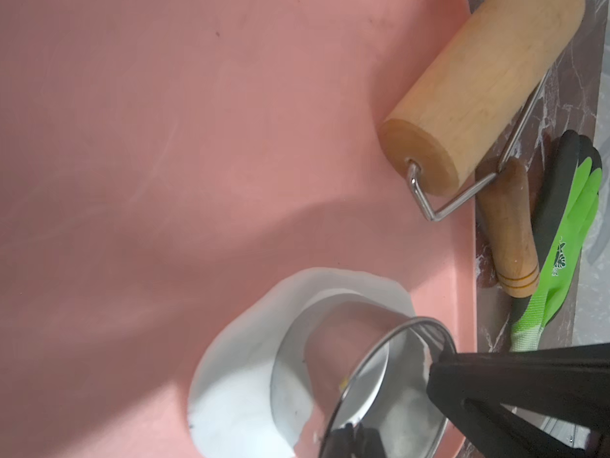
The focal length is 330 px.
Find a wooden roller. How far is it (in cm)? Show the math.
Location: (455, 110)
Edge pixels: (450, 41), (524, 101)
Span in pixels = √((524 − 450)² + (101 − 41)²) = 95 px
Physical span ≈ 3.7 cm
Depth = focal length × physical span / span in pixels = 330 × 3.7 / 95 = 12.9 cm
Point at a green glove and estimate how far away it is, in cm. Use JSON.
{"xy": [562, 247], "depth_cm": 31.5}
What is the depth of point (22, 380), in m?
0.078
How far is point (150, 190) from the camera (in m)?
0.090
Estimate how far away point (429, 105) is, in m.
0.120
